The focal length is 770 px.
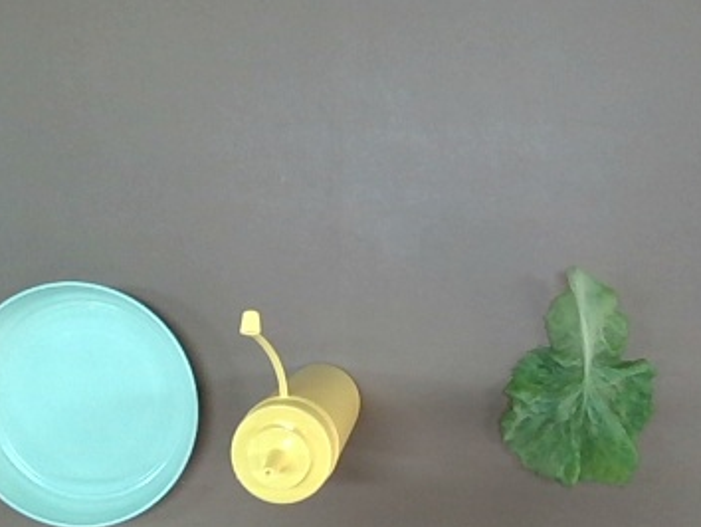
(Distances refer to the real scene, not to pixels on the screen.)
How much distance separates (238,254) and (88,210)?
12.8 cm

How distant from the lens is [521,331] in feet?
1.970

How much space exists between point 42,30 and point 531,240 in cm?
42.4

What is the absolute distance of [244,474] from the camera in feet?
1.501

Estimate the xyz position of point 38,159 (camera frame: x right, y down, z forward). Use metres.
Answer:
(-0.250, -0.083, 0.645)

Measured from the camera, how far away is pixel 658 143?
0.586 meters

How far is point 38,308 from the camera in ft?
2.071

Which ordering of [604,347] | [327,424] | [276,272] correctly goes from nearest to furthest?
[327,424] → [604,347] → [276,272]

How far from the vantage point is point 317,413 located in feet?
1.482

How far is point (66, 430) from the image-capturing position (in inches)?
25.07

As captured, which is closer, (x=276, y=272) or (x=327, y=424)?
(x=327, y=424)

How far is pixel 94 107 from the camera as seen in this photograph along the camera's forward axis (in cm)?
63.9

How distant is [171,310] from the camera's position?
0.633 meters

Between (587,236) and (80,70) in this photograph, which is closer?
(587,236)

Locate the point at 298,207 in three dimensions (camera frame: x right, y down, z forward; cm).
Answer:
(-4.0, -4.4, 62.0)

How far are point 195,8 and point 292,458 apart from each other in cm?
37.3

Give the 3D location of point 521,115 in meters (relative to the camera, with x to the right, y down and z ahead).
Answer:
(0.134, -0.114, 0.598)

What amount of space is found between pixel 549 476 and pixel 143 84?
451 millimetres

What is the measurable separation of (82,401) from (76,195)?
6.58 inches

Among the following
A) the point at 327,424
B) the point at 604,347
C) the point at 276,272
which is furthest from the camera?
the point at 276,272

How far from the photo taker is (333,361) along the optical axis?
0.618 m

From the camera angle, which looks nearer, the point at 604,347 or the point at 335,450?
the point at 335,450

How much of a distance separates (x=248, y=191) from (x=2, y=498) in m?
0.316
